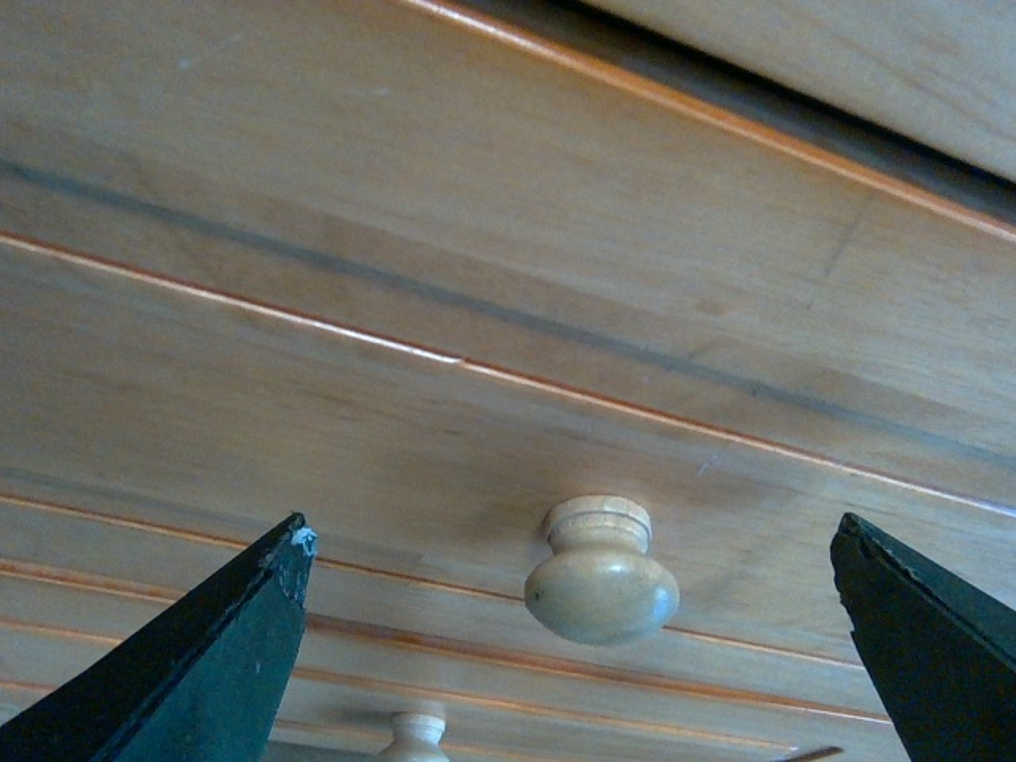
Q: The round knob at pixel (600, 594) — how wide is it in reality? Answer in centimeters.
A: 2.1cm
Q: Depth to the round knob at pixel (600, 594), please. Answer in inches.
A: 3.8in
